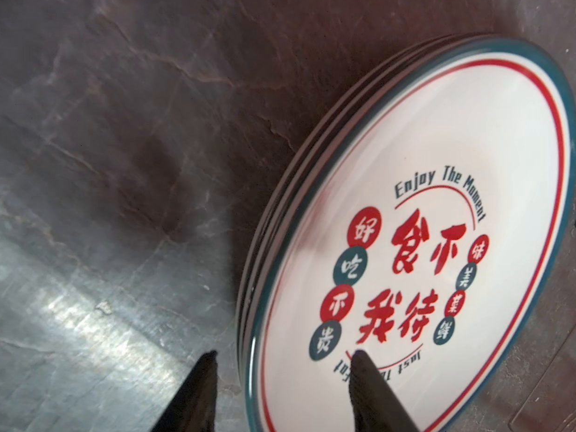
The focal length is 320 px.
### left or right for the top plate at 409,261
Right for the top plate at 409,261.

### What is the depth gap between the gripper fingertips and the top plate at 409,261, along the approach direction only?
Estimated 0.059 meters.

